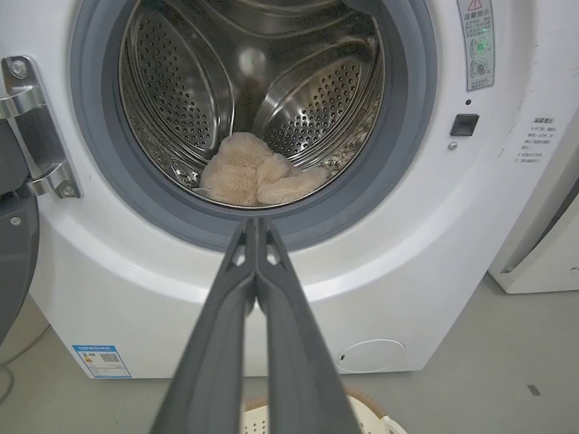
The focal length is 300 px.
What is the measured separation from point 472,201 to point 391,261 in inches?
4.52

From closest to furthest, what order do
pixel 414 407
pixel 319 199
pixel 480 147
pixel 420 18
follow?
1. pixel 420 18
2. pixel 480 147
3. pixel 319 199
4. pixel 414 407

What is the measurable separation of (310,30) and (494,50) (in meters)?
0.359

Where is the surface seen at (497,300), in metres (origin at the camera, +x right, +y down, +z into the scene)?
(0.500, 0.202, 0.750)

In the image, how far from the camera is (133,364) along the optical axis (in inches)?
18.67

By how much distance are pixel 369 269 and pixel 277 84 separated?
41.2 centimetres

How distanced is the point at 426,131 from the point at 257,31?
38.2cm

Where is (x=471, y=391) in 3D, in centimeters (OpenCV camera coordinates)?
(33.7, 32.5, 57.1)

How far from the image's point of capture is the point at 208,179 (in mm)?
454

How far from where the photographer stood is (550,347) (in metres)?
0.654

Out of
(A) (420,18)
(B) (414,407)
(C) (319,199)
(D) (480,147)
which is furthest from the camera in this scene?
(B) (414,407)

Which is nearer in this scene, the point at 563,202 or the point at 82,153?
the point at 82,153

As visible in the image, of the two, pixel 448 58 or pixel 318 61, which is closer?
pixel 448 58

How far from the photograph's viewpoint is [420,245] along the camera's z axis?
1.221 ft

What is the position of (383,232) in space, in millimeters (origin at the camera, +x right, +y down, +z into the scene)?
(115, 19, 378)

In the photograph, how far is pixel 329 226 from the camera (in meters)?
0.359

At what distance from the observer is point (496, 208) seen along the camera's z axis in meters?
0.345

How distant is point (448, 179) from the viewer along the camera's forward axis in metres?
0.340

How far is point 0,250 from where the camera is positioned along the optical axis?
0.238 meters

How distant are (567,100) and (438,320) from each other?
32.9 cm

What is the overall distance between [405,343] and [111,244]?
469mm

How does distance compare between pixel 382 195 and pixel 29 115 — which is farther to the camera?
pixel 382 195

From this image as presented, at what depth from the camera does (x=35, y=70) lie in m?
0.226
